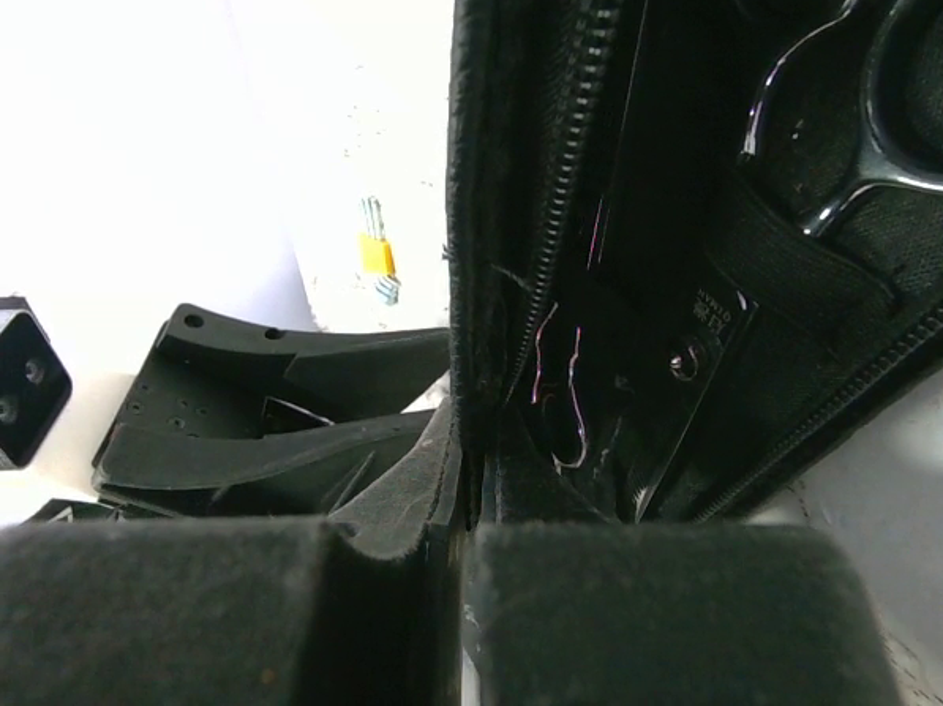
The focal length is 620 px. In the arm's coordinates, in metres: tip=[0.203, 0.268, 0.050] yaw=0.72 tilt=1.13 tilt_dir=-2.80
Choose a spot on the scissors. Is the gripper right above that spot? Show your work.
Scissors: at (882, 161)
Going straight down, the gripper lands at: (604, 374)
Gap right in the picture ≈ 0.058 m
Gap up in the picture ≈ 0.069 m
Picture right, in the arm's axes = (cos(yaw), sin(yaw)) = (cos(0.72), sin(0.72)) = (0.752, 0.659)
Picture up, in the arm's axes = (-sin(yaw), cos(yaw)) = (-0.659, 0.752)
Move = gap right * picture right + gap up * picture up = 0.058 * (0.752, 0.659) + 0.069 * (-0.659, 0.752) = (-0.002, 0.090) m
Goal = tip + move = (0.203, 0.268) + (-0.002, 0.090) = (0.201, 0.358) m
Length of the move = sqrt((-0.002)^2 + 0.090^2) = 0.090 m
Lined up (within 0.02 m)? 0.090 >= 0.02, so no
